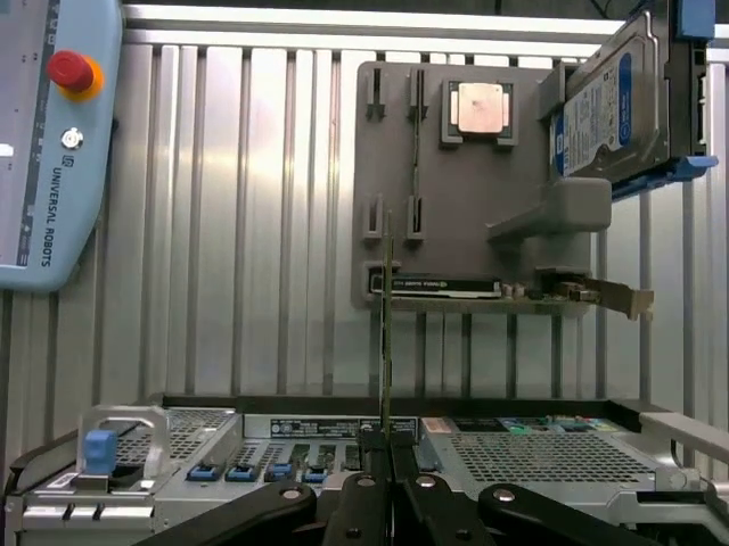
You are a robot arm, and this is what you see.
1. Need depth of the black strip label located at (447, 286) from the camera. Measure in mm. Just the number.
311
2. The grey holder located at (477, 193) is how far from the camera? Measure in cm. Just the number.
38.7
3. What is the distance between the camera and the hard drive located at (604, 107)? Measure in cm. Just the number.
30.1
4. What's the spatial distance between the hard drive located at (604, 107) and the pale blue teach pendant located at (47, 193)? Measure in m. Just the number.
0.423
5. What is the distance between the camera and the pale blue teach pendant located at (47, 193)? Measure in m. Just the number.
0.355
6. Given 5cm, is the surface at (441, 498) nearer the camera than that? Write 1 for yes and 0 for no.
0
